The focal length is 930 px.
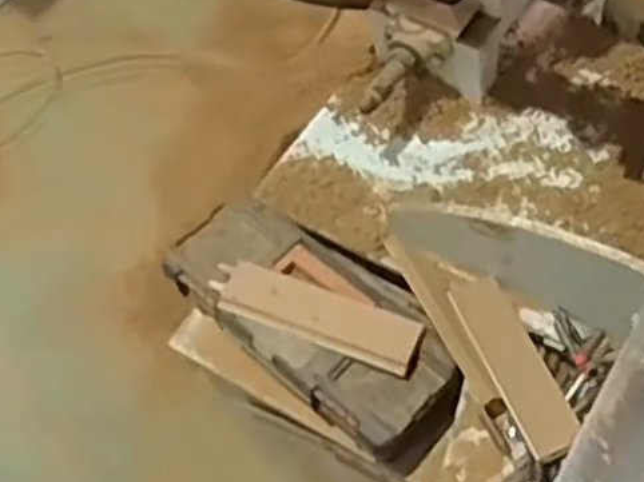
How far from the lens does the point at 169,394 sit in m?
1.428

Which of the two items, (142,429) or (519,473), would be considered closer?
(519,473)

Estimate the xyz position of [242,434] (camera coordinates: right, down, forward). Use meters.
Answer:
(-0.106, 0.268, 1.357)

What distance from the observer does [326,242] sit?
0.886 metres

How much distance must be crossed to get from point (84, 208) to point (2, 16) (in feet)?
1.581

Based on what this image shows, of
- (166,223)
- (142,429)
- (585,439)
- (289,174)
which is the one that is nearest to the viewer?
(585,439)

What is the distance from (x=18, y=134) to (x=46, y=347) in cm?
46.8

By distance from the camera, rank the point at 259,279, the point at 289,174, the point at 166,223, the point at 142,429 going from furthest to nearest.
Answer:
the point at 166,223, the point at 142,429, the point at 289,174, the point at 259,279

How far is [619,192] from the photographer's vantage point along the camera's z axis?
847mm

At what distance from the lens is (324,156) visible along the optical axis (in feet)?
3.043

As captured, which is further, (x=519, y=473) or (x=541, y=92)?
(x=541, y=92)

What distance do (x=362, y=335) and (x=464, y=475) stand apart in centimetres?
14.0

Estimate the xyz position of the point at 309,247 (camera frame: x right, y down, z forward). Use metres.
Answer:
(-0.010, 0.005, 0.854)

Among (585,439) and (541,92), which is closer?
(585,439)

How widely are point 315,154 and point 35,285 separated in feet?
2.660

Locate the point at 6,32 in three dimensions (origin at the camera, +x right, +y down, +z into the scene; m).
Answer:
(-0.600, -0.405, 1.885)

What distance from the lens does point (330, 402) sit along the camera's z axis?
30.38 inches

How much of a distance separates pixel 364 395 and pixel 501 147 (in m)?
0.287

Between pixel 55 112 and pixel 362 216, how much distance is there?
109.9 centimetres

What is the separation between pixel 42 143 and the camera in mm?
1774

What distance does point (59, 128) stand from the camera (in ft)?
5.878

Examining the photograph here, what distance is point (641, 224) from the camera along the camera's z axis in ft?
2.699

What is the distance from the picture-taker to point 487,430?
763mm
